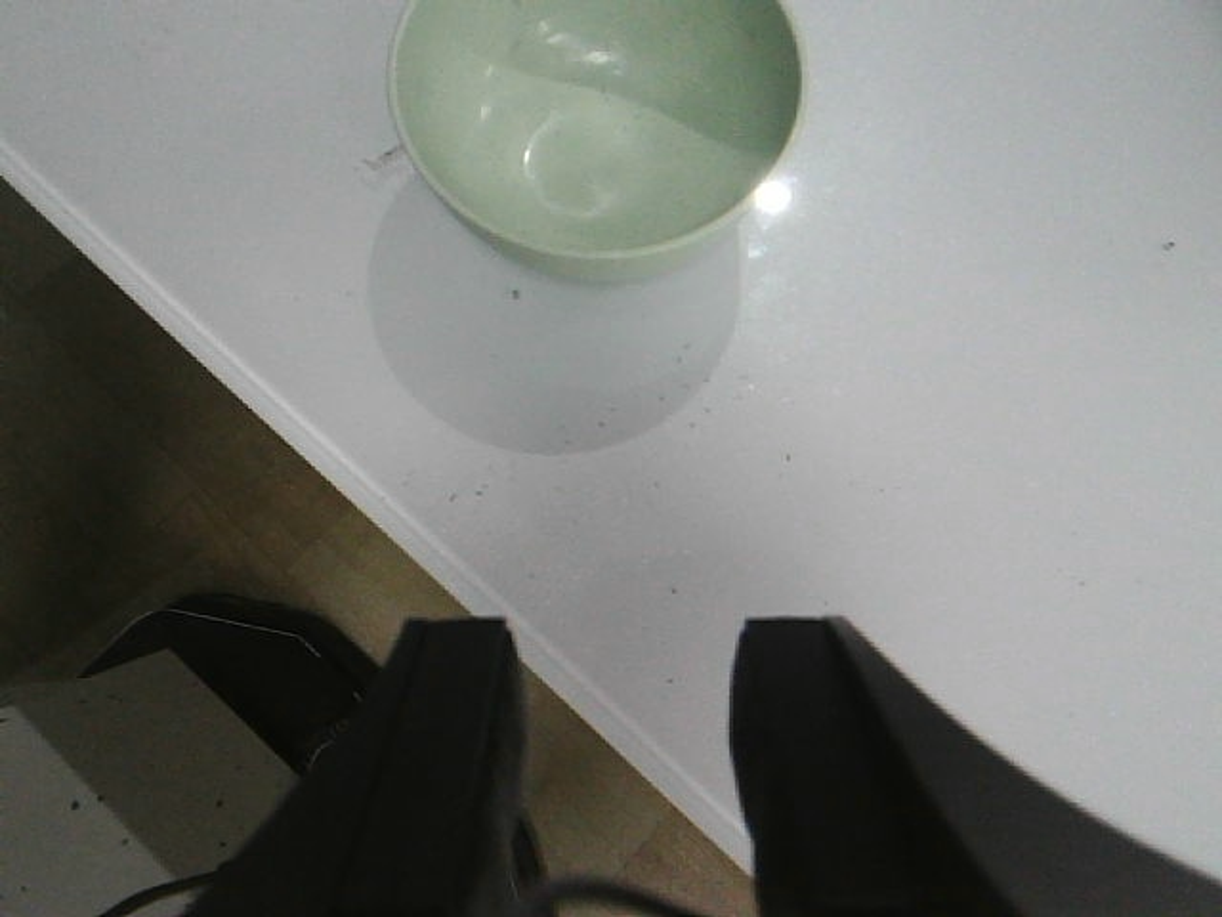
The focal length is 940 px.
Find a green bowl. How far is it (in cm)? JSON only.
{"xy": [596, 132], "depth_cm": 35.0}
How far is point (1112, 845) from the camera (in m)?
0.071
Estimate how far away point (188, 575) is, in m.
1.124
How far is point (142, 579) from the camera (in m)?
1.121
